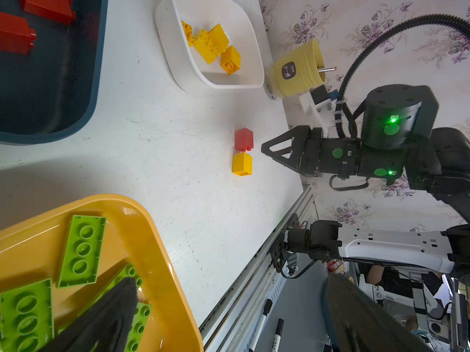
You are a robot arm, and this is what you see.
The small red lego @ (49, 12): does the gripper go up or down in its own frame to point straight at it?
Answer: Up.
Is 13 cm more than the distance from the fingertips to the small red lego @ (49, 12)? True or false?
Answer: False.
